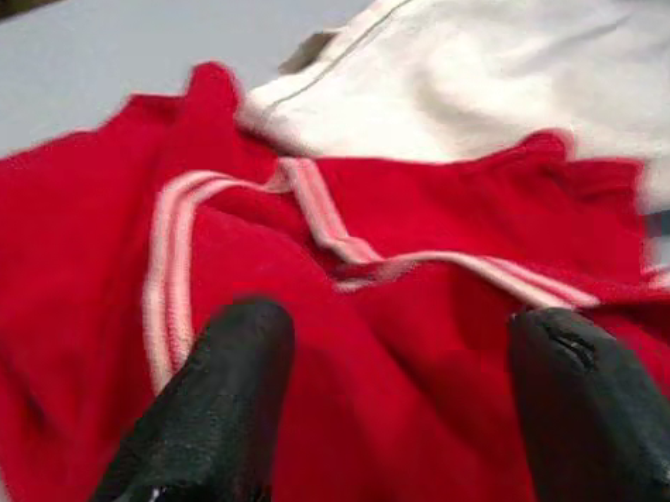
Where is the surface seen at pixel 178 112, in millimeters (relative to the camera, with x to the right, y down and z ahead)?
(-70, -62, 261)

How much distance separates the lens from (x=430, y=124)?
263mm

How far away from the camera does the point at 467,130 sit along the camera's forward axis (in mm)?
258

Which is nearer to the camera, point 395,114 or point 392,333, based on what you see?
point 392,333

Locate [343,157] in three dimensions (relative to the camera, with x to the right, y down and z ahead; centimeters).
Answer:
(0.3, -3.8, 23.6)

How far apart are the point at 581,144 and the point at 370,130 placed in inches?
3.59

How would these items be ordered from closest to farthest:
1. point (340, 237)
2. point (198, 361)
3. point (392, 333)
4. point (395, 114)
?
point (198, 361)
point (392, 333)
point (340, 237)
point (395, 114)

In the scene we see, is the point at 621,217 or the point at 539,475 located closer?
the point at 539,475

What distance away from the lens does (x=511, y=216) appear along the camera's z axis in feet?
0.72

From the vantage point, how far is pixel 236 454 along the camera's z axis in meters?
0.06

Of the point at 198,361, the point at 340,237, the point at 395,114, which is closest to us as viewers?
the point at 198,361

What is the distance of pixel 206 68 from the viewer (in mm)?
292

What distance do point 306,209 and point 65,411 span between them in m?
0.10

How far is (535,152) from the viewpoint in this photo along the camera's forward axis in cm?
23.6

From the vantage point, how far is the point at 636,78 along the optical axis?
27.4 cm

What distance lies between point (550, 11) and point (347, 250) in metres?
0.20

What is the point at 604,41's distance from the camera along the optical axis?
28.6cm

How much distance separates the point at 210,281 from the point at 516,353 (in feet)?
0.27

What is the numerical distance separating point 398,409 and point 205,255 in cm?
6.7

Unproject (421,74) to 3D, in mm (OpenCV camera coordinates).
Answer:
(42, -87, 285)

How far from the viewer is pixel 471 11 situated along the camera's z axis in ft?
0.99

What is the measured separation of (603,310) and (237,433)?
11.6 cm

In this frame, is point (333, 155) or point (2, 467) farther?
point (333, 155)
